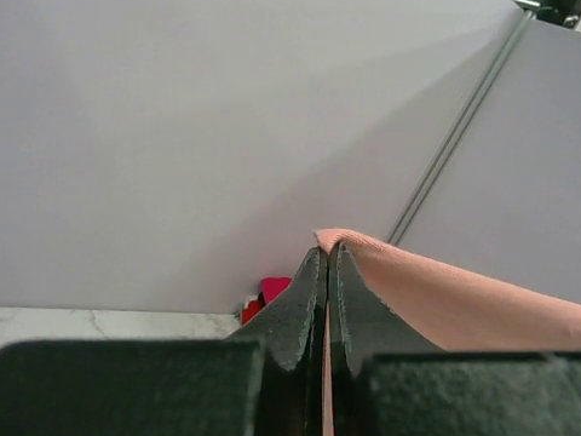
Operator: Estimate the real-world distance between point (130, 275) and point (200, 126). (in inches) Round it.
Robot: about 13 inches
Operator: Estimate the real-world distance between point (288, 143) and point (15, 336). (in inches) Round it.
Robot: about 23 inches
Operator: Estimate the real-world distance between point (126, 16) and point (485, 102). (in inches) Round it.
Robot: about 32 inches
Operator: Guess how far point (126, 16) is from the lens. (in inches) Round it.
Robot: about 28 inches
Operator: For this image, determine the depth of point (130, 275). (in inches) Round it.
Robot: about 39 inches
